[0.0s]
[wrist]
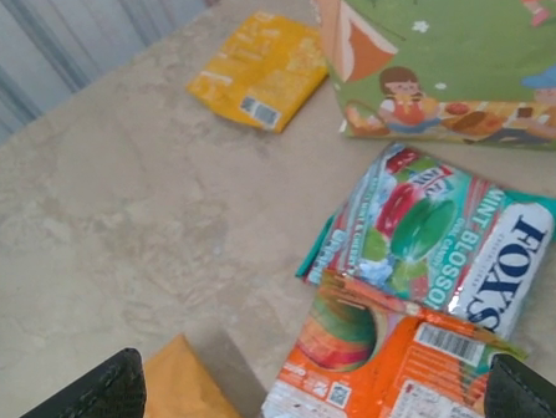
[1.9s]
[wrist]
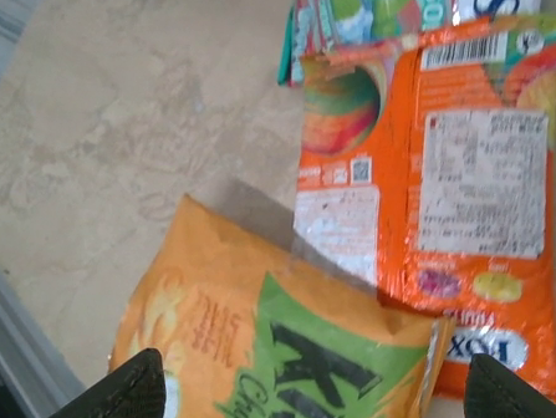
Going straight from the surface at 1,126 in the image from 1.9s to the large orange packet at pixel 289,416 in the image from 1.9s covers 47.1 cm.
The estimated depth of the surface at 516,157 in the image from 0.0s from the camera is 36.5 cm.
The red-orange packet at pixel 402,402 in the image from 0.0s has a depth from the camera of 25.6 cm.
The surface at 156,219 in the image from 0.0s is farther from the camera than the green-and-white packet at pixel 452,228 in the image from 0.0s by 13.5 cm.
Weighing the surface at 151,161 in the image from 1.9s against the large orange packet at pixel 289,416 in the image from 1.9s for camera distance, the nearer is the large orange packet at pixel 289,416 in the image from 1.9s.
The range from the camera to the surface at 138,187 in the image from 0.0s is 47.4 cm.
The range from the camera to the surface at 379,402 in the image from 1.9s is 19.0 cm.
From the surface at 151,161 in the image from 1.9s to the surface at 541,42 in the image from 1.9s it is 27.0 cm.
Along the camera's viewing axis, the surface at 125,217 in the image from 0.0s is 45.4 cm out.
